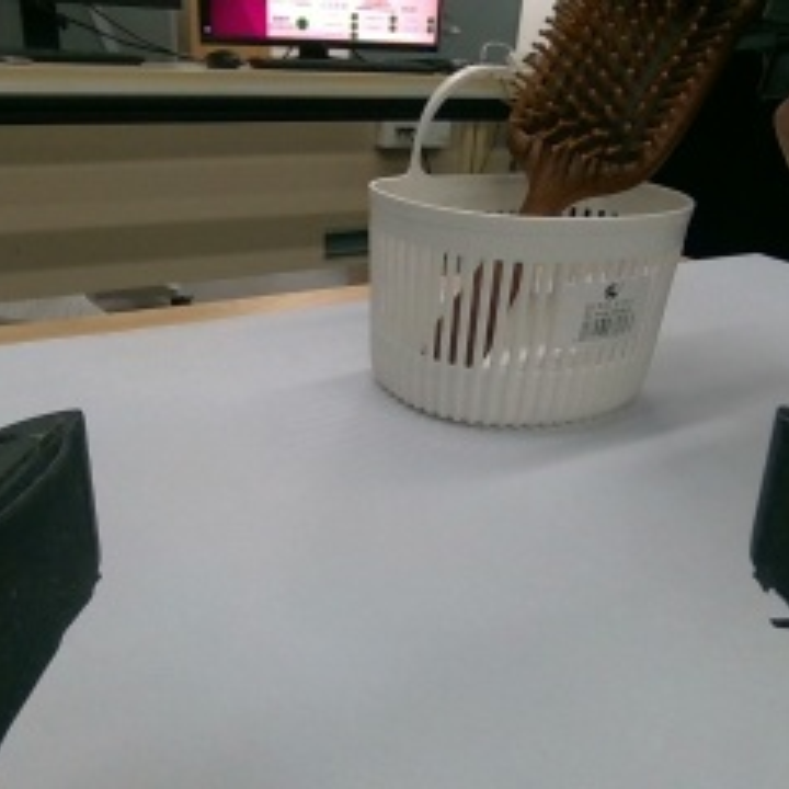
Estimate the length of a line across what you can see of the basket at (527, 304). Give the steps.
Real span ≈ 14.5 cm
Opposite edges: (368, 214), (666, 296)
Apparent span = sqrt((666 - 368)^2 + (296 - 214)^2) = 309 px
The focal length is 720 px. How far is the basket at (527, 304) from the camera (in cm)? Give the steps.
Distance = focal length * real span / apparent span = 720 * 14.5 / 309 = 33.8 cm
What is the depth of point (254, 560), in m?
0.248
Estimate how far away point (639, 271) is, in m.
0.315
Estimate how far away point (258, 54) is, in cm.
173.6
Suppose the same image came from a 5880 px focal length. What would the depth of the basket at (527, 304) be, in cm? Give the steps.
Distance = focal length * real span / apparent span = 5880 * 14.5 / 309 = 275.9 cm
